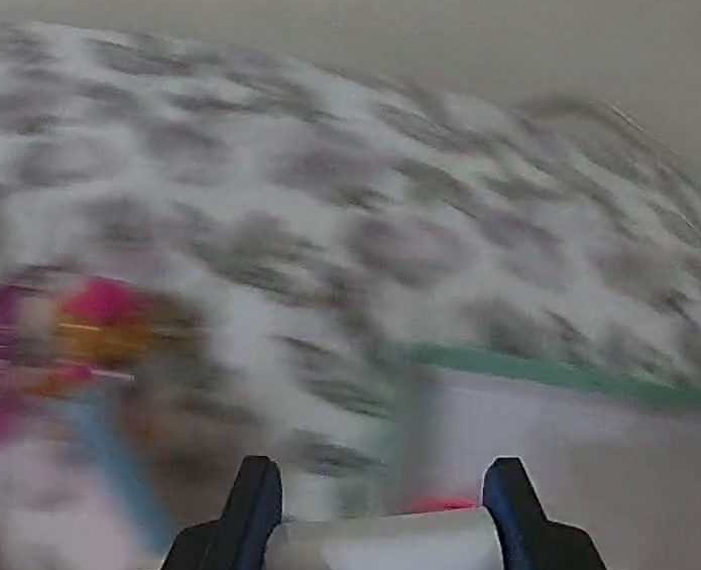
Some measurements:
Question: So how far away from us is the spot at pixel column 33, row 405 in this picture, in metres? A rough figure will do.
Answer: About 0.25 metres

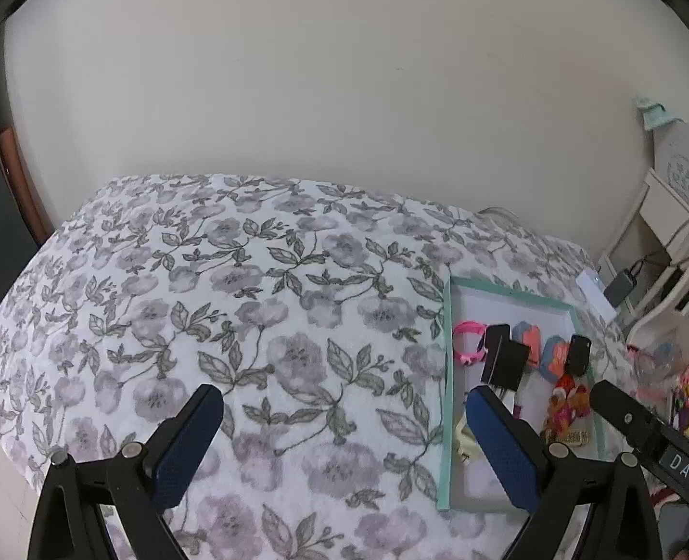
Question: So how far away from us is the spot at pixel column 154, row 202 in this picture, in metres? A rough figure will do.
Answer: About 0.53 metres

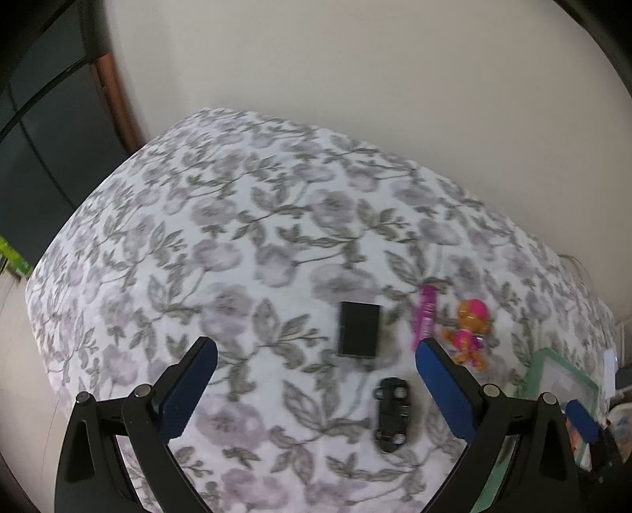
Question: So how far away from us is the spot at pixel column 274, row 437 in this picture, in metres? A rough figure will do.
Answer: About 0.19 metres

